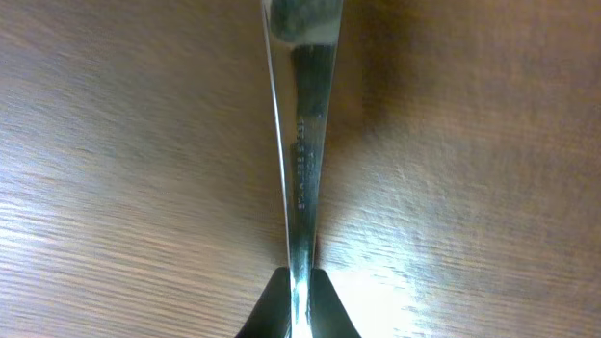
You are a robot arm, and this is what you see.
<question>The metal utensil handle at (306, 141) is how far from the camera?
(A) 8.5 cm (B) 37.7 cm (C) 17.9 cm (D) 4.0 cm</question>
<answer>(A) 8.5 cm</answer>
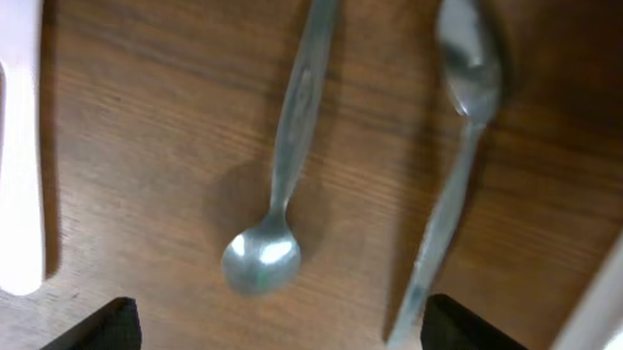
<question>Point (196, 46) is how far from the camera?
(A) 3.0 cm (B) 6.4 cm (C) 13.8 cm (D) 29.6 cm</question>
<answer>(C) 13.8 cm</answer>
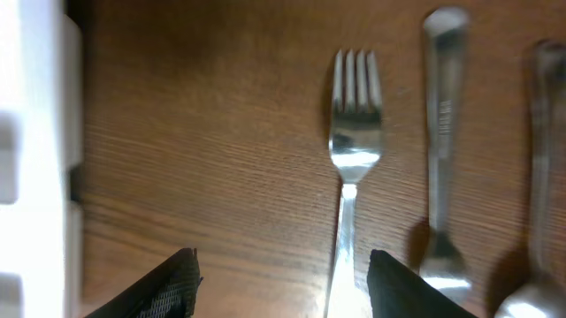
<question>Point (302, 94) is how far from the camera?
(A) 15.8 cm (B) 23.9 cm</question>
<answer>(A) 15.8 cm</answer>
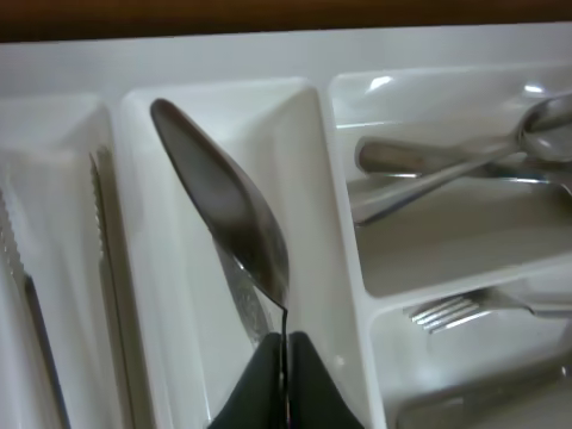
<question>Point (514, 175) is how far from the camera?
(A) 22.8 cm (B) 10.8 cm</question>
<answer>(A) 22.8 cm</answer>
